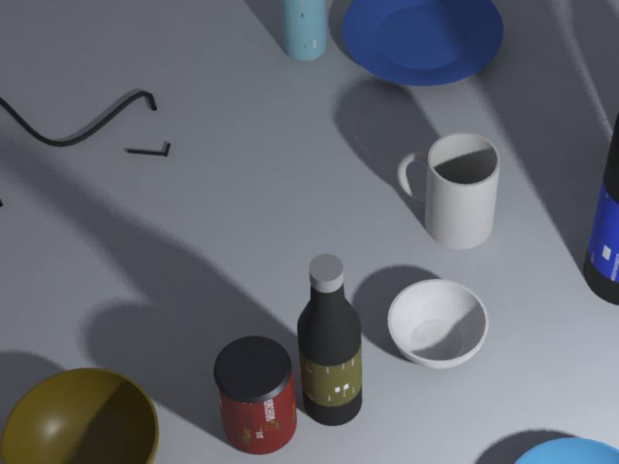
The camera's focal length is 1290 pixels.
Q1. Tell me if the bowl @ [438, 323] would slide into a 0.2 m opening without touching the sides. Reply YES or NO.
A1. YES.

Q2. How far should the jaws open to grab the can @ [256, 394]? (Unit: meters) Digits only.
A2. 0.07

Q3. Which has the larger distance to the camera, the bowl @ [438, 323] or the plate @ [422, 39]?
A3. plate

